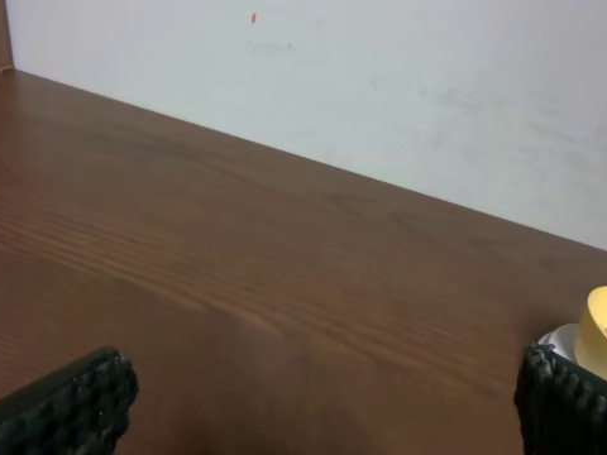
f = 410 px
Identify the one closer to the camera: the spot at pixel (181, 416) or the white wall near (429, 103). -> The spot at pixel (181, 416)
If I'm looking through this camera, how far away is the spot at pixel (463, 61)? Roughly is fine. -> 20 inches
How far are the white wall near (429, 103) and the spot at pixel (181, 416) from each other? Roughly is fine. -> 19 inches
In this picture, how far from the camera is the spot at pixel (244, 365)? Roughly is fine. -> 11 inches
Depth to the spot at pixel (87, 293), please. Roughly is fine. -> 12 inches
Can you tell me which is farther away, the spot at pixel (283, 338) or the spot at pixel (226, 236)? -> The spot at pixel (226, 236)
